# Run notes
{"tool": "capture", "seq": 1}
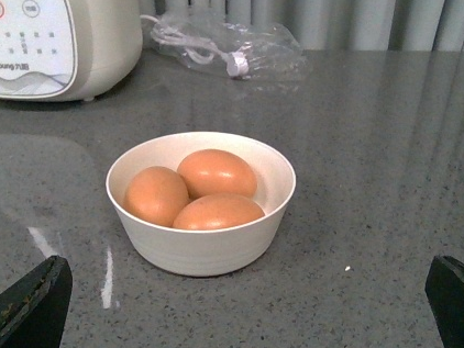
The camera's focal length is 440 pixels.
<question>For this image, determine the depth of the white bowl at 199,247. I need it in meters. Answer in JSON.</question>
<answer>{"result_m": 0.238}</answer>
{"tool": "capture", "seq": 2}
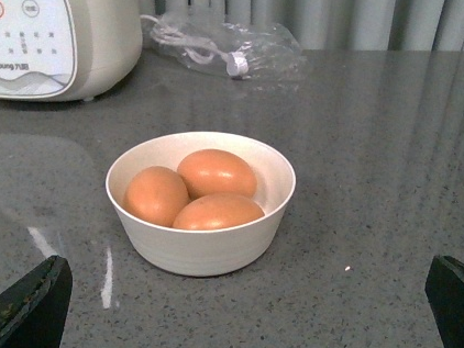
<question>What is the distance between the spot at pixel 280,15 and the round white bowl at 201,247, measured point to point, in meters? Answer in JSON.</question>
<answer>{"result_m": 0.556}</answer>
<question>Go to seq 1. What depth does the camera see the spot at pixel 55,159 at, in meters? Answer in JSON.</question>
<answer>{"result_m": 0.388}</answer>
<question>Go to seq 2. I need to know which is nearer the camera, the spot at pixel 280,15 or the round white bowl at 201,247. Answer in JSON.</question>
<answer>{"result": "round white bowl at 201,247"}</answer>
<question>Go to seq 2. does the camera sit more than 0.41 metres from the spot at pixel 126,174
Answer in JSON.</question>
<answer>{"result": false}</answer>
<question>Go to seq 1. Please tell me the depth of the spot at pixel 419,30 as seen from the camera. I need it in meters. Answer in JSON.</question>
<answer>{"result_m": 0.707}</answer>
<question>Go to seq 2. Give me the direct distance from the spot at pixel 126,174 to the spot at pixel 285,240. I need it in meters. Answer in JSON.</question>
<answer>{"result_m": 0.116}</answer>
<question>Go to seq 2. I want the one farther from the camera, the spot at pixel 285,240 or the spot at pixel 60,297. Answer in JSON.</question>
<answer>{"result": "spot at pixel 285,240"}</answer>
